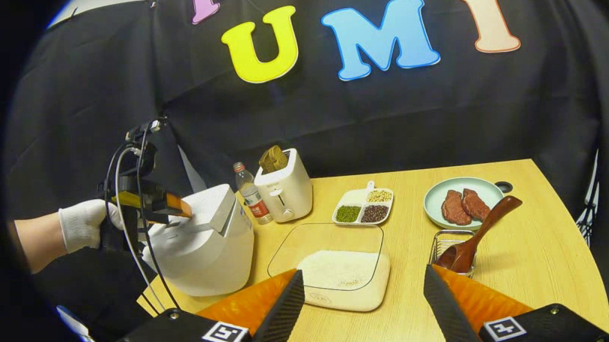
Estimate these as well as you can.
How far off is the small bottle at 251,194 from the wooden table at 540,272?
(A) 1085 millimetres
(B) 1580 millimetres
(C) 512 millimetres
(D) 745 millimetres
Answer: (D)
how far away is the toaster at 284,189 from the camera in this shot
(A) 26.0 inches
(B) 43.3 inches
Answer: (A)
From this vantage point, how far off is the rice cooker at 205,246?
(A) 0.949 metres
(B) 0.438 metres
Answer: (B)
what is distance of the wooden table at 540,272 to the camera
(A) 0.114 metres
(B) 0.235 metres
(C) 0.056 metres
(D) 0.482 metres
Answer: (B)
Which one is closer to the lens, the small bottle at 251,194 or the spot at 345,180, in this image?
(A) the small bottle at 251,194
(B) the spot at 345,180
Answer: (A)
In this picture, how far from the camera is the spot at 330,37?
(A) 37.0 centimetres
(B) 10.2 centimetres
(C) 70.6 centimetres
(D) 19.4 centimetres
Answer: (C)
